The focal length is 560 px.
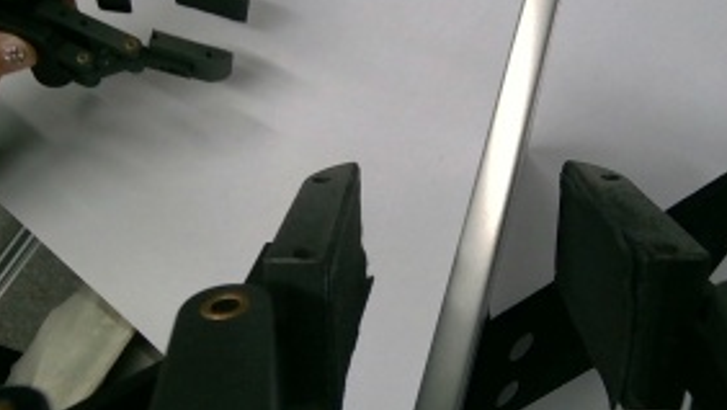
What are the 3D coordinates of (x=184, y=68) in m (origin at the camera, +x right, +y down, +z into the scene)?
(-0.090, -0.069, 0.287)

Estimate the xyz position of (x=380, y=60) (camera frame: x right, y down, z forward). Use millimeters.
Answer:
(10, -79, 304)

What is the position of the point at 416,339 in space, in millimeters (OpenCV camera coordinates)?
(24, 58, 248)

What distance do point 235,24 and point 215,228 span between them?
0.442 feet

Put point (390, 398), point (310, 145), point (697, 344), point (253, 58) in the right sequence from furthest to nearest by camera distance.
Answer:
point (253, 58) > point (310, 145) > point (390, 398) > point (697, 344)

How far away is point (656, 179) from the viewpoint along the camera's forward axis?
0.742 ft

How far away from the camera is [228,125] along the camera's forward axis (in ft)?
1.095

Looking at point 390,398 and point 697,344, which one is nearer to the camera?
point 697,344

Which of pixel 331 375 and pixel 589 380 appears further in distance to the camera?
pixel 589 380

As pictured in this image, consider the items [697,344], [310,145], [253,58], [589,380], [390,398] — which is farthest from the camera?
[253,58]

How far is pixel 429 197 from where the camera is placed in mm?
266

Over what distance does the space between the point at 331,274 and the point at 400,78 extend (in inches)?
9.24

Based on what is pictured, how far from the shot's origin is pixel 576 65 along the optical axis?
0.838 ft

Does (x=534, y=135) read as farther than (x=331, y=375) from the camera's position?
Yes

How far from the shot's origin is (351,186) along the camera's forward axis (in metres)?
0.095

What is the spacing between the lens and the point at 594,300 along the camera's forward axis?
0.082m

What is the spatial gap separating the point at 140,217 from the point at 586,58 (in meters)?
0.261

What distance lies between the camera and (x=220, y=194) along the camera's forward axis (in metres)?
0.319

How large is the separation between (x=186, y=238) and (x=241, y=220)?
3.5 cm

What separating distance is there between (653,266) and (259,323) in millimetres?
48

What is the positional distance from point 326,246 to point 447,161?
20.0 cm

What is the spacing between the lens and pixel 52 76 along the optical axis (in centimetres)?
29.5

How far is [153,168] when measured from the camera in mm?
347
